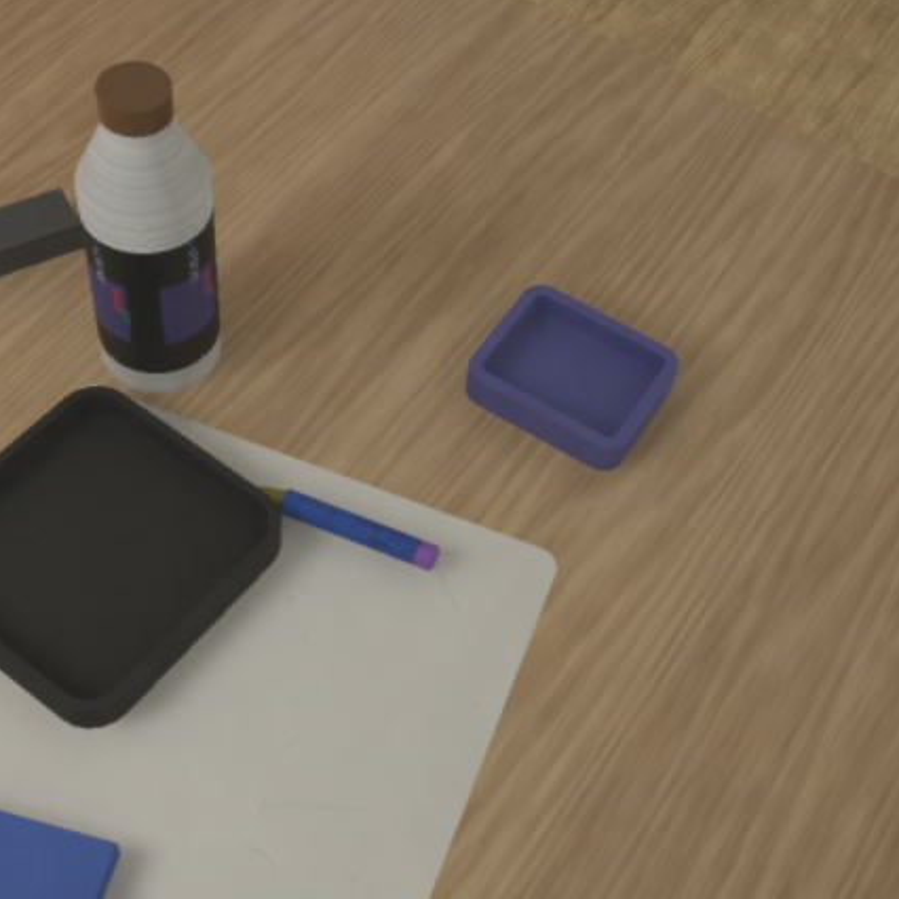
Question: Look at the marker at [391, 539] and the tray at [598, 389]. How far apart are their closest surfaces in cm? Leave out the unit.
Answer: 8

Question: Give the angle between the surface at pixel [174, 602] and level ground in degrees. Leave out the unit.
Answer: 0

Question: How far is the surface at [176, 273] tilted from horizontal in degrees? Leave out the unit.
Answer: 90

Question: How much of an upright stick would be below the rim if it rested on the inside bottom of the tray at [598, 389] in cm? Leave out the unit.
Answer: 1

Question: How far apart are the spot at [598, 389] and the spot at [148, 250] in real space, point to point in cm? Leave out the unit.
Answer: 22

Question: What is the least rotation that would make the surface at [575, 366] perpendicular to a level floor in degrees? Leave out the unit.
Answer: 90

